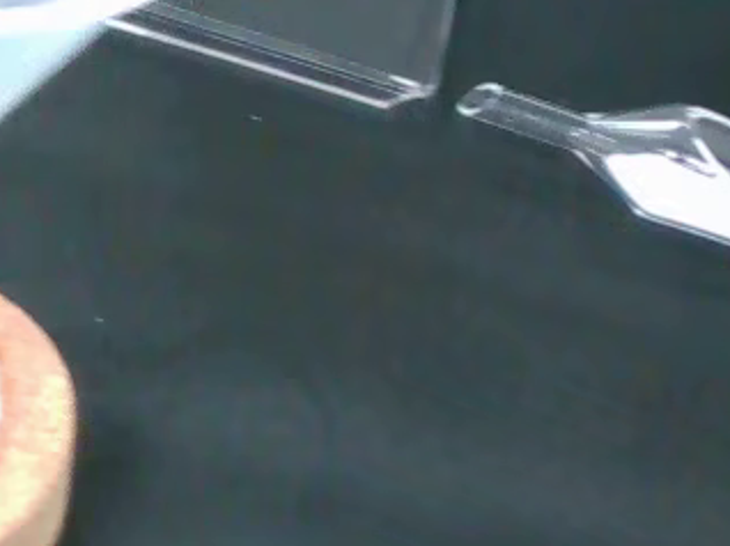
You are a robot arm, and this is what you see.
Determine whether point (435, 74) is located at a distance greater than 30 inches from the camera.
no
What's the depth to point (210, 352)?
13.6 inches
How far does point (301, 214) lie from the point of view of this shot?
15.0 inches
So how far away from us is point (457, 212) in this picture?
15.4 inches
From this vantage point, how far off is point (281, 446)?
13.1 inches
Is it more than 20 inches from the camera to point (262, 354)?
no
